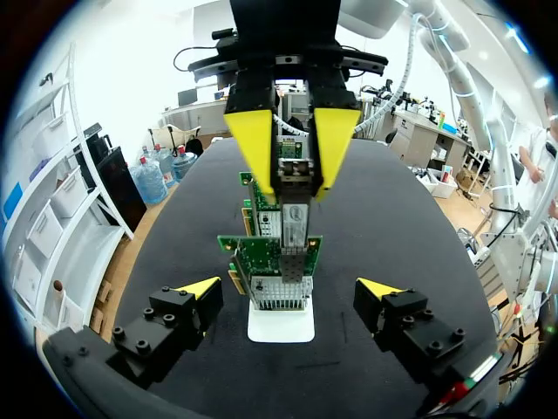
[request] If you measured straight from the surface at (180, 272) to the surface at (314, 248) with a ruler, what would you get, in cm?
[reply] around 23.3 centimeters
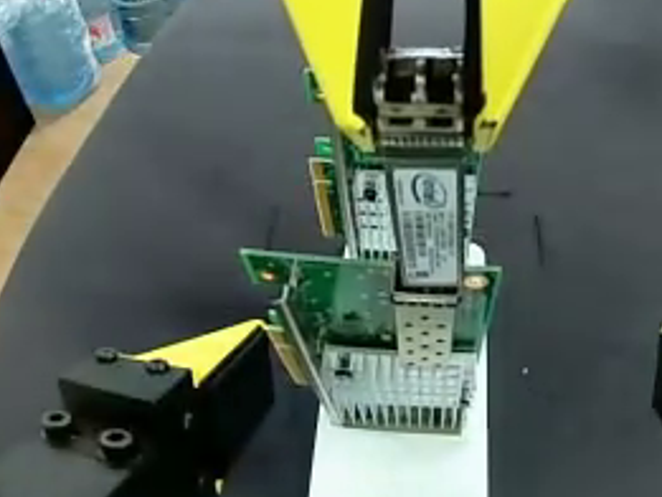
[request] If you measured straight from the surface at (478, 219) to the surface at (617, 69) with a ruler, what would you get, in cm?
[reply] around 21.3 centimeters
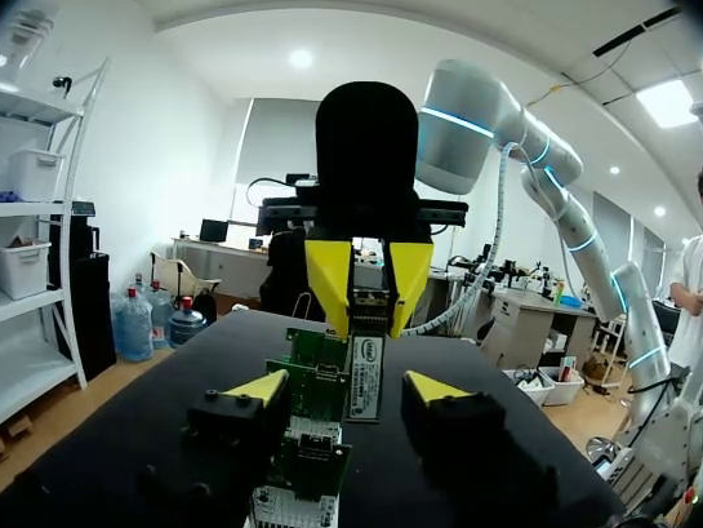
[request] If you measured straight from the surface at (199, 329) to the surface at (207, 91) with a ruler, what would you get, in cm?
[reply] around 260.7 centimeters
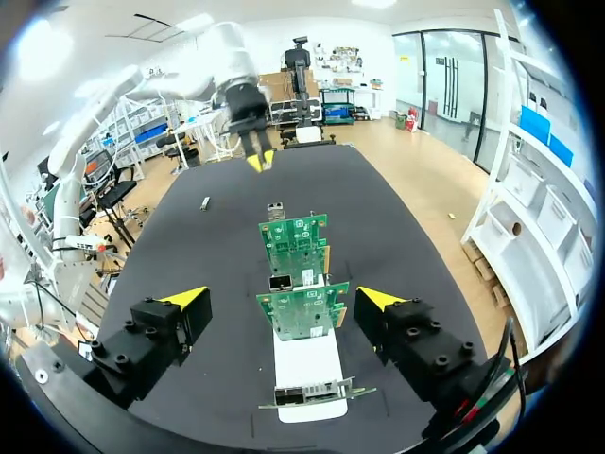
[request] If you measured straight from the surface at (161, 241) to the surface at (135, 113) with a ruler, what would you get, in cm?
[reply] around 364.3 centimeters
